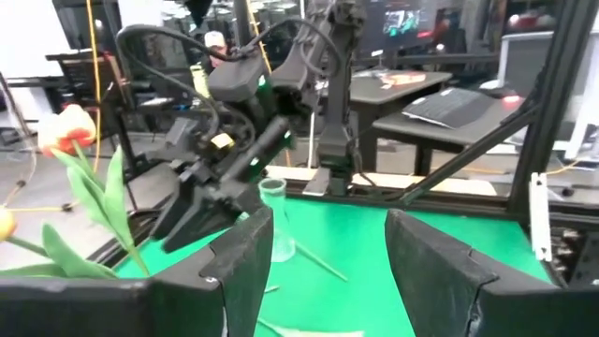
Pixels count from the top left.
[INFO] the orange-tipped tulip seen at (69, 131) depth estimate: 0.28 metres
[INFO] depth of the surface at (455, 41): 3.14 metres
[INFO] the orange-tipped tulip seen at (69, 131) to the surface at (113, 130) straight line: 2.73 metres
